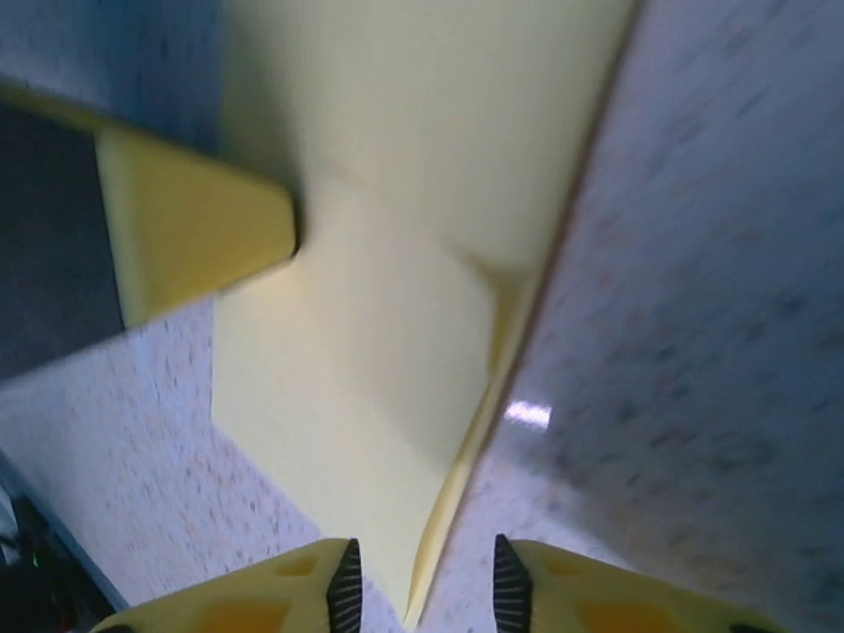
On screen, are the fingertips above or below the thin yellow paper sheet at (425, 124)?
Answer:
Below
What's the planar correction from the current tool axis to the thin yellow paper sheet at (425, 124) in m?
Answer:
Left 0.001 m and up 0.064 m
